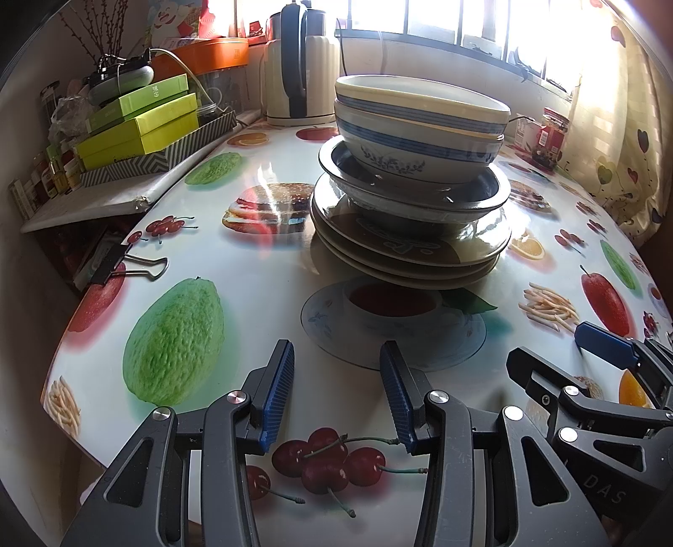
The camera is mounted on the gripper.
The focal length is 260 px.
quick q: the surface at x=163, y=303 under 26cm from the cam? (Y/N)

Y

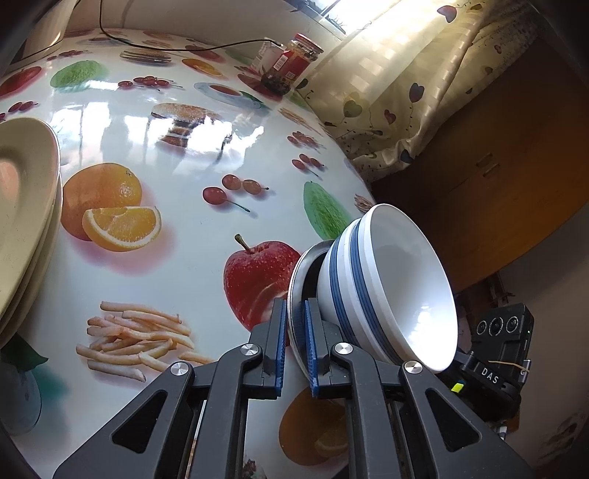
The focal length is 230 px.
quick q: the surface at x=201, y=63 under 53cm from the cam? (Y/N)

Y

